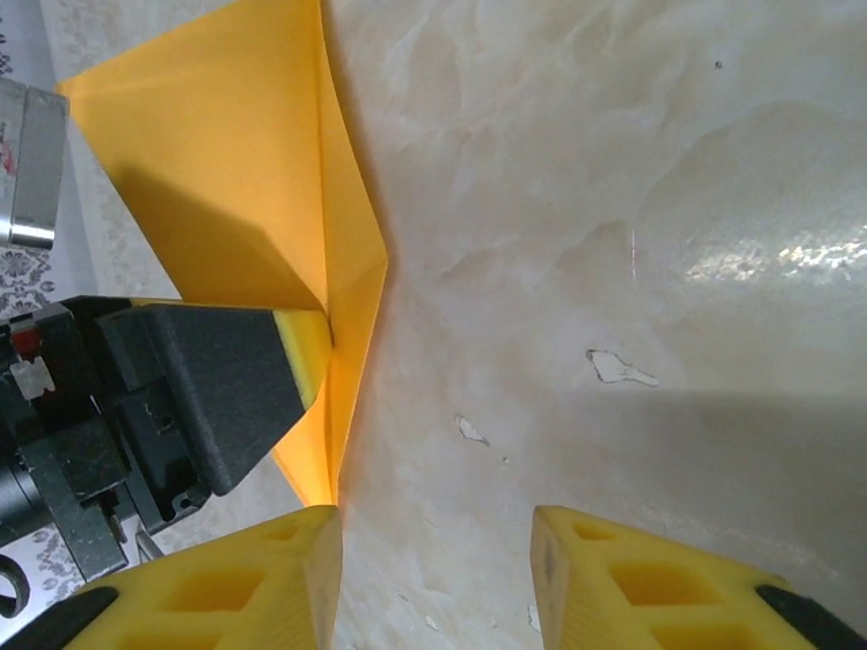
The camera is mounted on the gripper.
The left/right displacement of the paper at <212, 125> relative to the tool tip is 8.3 cm to the left.
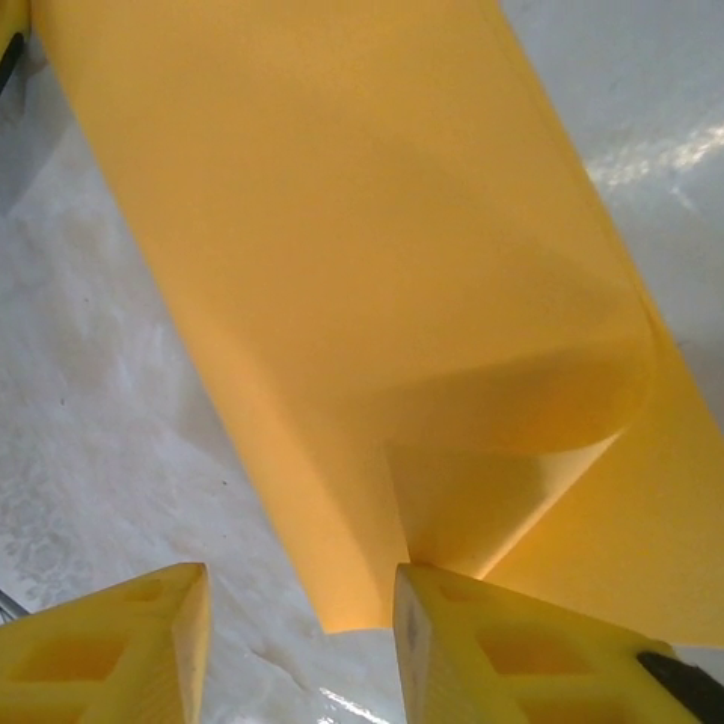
The left/right displacement of the orange sheet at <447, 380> relative to the tool tip is 2.3 cm to the right.
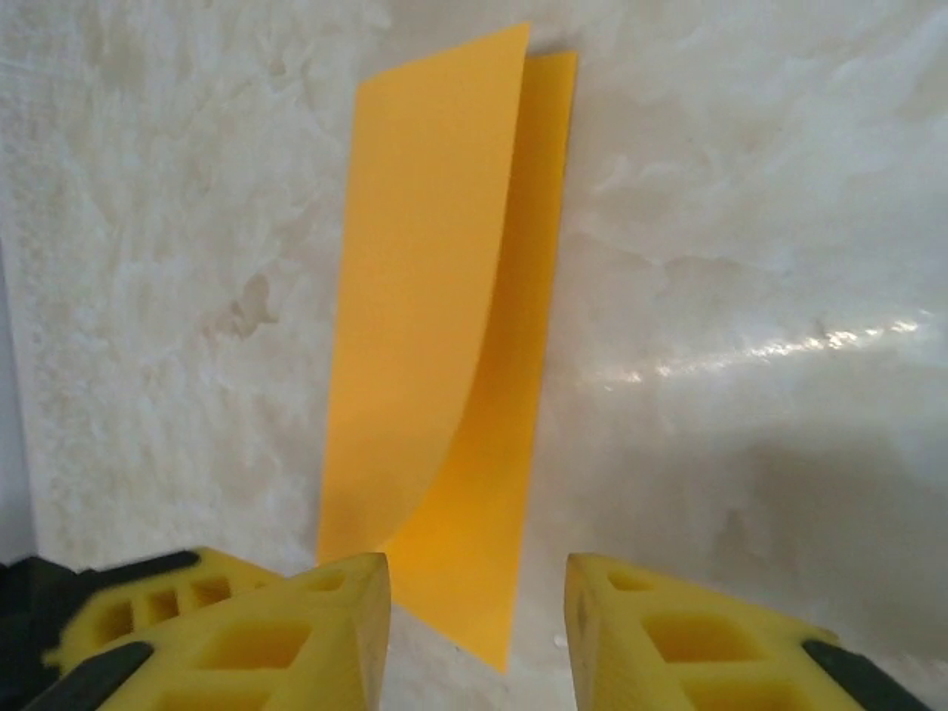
The left/right displacement of the paper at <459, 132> relative to the tool tip is 0.5 cm to the left.
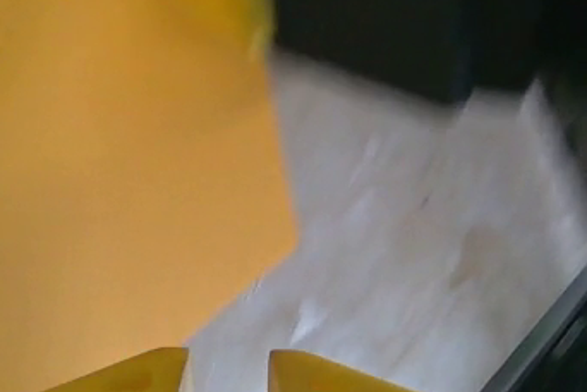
The left/right displacement of the orange sheet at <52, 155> relative to the tool tip is 3.5 cm to the left.
